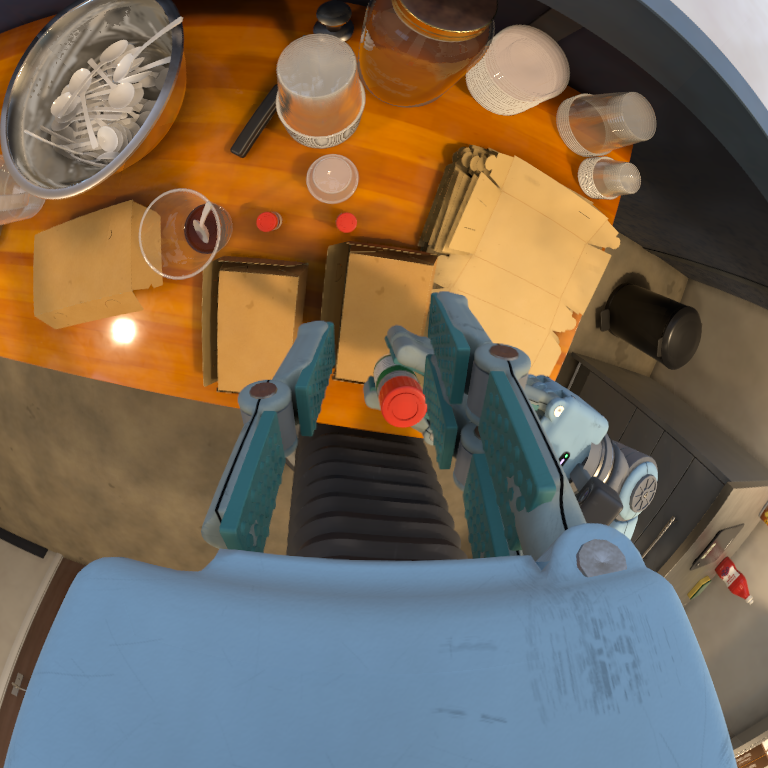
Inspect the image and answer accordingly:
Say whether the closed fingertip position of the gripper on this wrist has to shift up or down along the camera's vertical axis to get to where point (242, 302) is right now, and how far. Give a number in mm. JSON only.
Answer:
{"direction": "up", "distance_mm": 87}

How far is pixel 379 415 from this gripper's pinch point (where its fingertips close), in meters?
0.418

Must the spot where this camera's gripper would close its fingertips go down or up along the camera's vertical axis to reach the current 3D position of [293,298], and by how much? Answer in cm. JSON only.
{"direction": "up", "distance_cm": 9.0}

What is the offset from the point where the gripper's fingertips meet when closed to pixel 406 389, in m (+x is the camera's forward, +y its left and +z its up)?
(0.041, -0.012, -0.009)

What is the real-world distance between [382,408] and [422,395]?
2.0 cm

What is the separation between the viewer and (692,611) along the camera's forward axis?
3.147 ft

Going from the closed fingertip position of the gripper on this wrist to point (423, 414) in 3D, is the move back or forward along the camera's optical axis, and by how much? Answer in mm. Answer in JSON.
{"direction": "forward", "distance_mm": 48}

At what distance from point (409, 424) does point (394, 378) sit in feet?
0.078

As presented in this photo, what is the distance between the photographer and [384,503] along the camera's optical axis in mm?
624

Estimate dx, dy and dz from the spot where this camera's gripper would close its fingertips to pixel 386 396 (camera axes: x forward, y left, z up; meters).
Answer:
(0.042, -0.003, -0.012)

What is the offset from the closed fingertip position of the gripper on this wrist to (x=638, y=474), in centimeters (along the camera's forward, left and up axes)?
(11.9, -21.2, -8.1)

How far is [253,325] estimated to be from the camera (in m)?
0.409

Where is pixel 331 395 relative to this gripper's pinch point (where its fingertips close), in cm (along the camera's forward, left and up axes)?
(38.9, 7.3, -2.3)

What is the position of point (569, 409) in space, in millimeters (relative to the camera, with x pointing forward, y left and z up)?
(215, -118, -16)

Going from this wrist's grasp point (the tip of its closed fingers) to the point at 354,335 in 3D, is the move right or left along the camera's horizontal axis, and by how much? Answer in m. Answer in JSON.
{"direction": "left", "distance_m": 0.033}

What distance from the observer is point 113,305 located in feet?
1.150

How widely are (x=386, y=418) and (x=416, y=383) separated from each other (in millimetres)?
23

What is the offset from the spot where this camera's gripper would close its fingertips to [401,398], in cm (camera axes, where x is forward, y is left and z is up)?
(4.3, -1.0, -1.3)

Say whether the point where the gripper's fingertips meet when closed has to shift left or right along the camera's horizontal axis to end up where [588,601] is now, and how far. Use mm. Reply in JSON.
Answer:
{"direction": "right", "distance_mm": 24}

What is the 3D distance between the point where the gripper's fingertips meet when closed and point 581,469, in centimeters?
17.9
